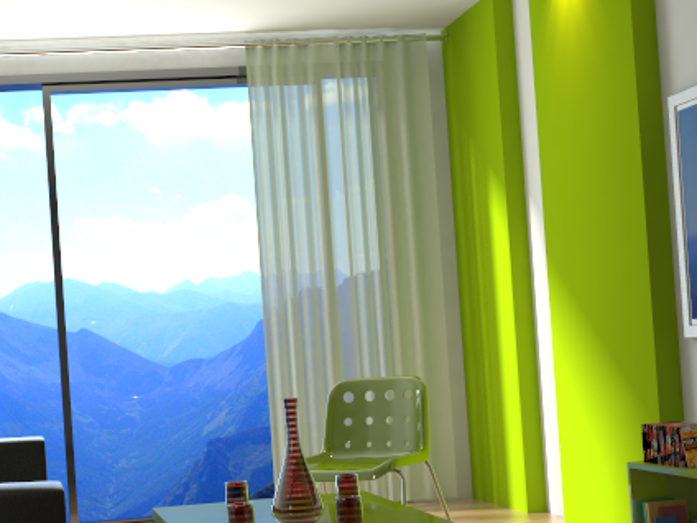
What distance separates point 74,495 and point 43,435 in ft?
20.2

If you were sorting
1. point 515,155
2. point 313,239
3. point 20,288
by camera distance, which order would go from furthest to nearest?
point 20,288 → point 313,239 → point 515,155

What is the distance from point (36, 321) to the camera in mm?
13816

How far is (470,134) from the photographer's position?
26.1ft

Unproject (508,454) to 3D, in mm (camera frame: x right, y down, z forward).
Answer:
(825, 1002, 7601)

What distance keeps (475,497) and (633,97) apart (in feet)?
9.83

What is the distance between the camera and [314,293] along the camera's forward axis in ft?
26.2

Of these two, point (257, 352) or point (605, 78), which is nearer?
point (605, 78)

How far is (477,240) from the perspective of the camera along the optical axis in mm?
7927

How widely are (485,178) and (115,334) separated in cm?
699

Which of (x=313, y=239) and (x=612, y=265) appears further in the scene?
(x=313, y=239)

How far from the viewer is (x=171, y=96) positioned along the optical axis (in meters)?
14.2

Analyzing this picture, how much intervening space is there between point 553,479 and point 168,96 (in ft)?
26.0

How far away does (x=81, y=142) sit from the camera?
1404cm

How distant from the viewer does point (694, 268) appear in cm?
565

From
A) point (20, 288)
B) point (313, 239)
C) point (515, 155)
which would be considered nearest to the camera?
point (515, 155)

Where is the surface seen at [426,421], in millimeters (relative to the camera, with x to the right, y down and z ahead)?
(318, 659, 6003)

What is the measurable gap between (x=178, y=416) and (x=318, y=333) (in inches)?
248

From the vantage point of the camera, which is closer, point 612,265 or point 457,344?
point 612,265

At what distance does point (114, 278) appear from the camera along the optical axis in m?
14.0

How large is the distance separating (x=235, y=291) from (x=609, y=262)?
26.8 feet

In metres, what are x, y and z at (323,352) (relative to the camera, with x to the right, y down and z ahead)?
(-0.14, 0.50, 7.99)

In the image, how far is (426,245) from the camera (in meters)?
8.14
